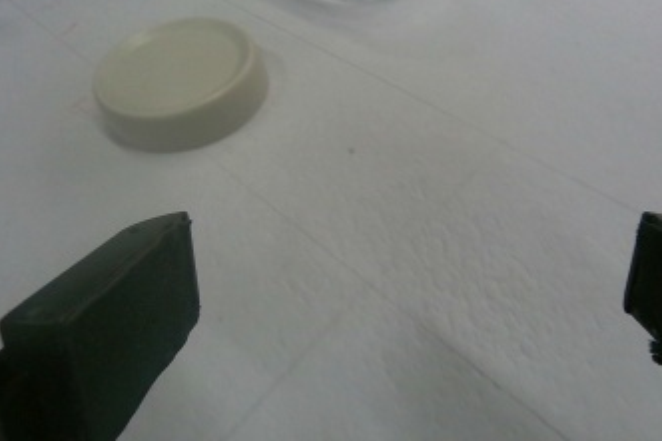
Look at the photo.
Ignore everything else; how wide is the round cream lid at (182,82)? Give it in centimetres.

7.9 centimetres

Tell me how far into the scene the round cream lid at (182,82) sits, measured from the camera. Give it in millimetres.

209 millimetres

